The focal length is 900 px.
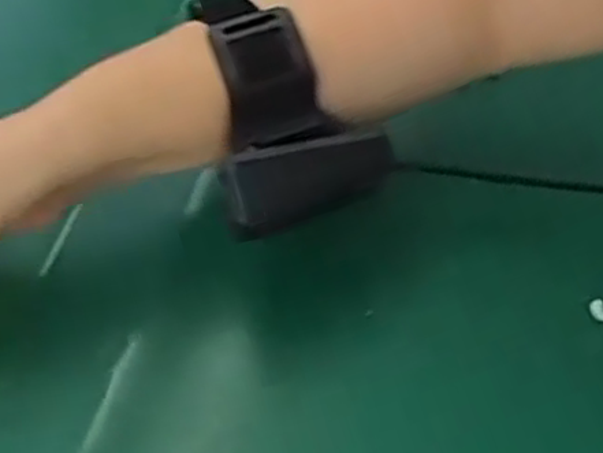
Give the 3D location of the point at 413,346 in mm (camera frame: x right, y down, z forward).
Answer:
(48, 51, 389)

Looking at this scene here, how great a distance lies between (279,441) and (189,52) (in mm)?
158

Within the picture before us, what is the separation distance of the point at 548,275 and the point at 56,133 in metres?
0.217

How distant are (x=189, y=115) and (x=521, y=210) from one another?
0.509 ft

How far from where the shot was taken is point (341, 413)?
37.3cm

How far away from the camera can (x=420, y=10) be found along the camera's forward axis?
348 mm

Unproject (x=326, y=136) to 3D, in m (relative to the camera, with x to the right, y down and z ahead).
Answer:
(0.010, -0.036, 0.357)

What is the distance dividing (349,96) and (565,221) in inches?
4.54

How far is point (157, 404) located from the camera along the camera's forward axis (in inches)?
14.77

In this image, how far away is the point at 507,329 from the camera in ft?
1.277

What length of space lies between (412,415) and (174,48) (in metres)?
0.175

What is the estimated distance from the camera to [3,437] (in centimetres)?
38.8

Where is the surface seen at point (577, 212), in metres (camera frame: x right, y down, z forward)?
(0.122, -0.006, 0.399)

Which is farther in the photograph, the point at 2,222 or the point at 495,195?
the point at 495,195

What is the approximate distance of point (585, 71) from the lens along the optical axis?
39.6cm

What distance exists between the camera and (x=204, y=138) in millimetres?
352

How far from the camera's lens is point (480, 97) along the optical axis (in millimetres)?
401

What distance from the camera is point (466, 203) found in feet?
1.295

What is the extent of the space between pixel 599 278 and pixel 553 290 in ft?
0.068
